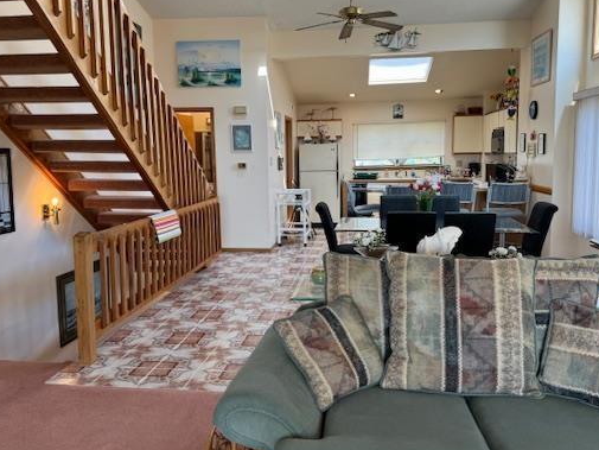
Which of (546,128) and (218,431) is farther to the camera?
(546,128)

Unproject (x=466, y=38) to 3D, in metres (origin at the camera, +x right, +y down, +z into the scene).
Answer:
(2.27, -2.53, 6.82)

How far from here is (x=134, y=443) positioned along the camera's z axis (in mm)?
2412

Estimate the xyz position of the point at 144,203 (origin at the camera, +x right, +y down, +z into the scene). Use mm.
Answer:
(-1590, -220, 5132)

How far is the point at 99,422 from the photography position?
2616 mm

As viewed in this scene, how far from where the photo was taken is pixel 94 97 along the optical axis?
3464mm

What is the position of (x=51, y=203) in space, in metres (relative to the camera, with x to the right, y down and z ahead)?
(-2.36, -0.20, 4.77)

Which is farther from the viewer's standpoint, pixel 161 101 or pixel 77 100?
pixel 161 101

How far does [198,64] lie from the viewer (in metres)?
6.81

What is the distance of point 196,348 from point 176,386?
2.02 feet

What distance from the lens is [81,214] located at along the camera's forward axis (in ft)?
17.3

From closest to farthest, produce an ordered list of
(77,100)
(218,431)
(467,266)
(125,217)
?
(218,431) → (467,266) → (77,100) → (125,217)

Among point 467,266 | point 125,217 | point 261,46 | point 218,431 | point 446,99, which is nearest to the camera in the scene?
point 218,431

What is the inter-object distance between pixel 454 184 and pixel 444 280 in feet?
15.3

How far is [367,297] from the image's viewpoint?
2189 mm

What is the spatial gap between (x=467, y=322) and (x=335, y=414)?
647 millimetres

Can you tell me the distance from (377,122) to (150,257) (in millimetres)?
6451

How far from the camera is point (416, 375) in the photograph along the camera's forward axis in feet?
6.65

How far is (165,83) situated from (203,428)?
5429 millimetres

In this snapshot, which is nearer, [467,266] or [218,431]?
[218,431]

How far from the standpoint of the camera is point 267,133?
685 centimetres

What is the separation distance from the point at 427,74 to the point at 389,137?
161 centimetres

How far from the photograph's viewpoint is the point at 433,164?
9.78m
